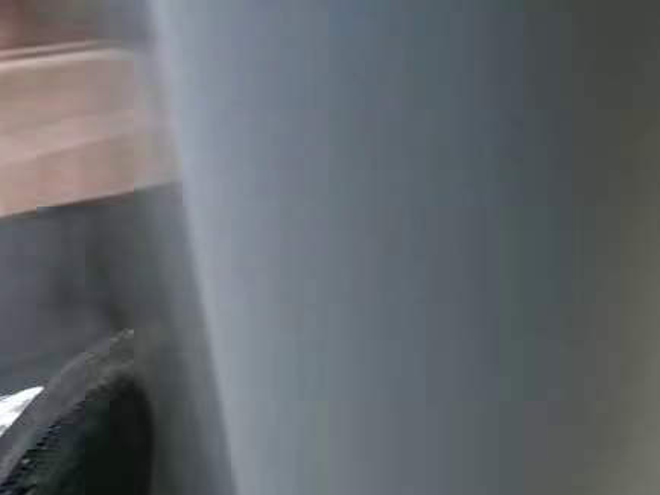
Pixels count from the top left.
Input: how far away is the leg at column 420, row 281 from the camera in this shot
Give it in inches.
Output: The camera is 1.9 in from the leg at column 420, row 281.
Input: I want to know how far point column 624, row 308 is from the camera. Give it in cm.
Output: Depth: 4.9 cm.
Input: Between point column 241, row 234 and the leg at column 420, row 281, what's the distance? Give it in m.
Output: About 0.014 m apart.
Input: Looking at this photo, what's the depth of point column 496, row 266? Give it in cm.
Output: Around 4.6 cm.
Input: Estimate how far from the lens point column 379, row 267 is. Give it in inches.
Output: I'd say 1.9 in.
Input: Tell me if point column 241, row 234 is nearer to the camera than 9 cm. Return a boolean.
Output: true
